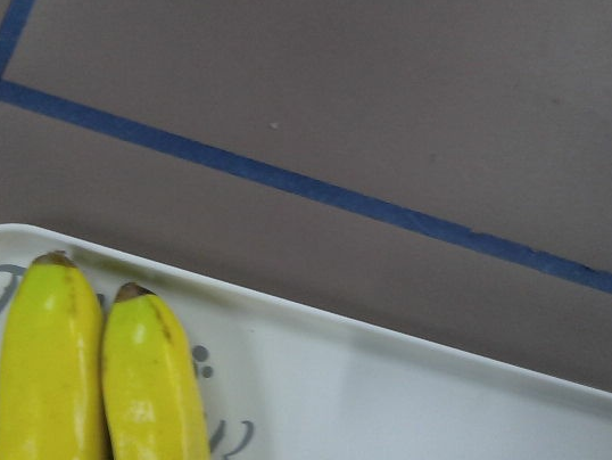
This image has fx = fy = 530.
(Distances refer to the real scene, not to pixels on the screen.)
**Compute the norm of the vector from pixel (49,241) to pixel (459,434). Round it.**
8 inches

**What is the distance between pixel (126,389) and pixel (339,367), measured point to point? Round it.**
4 inches

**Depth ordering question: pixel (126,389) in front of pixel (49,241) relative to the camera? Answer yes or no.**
yes

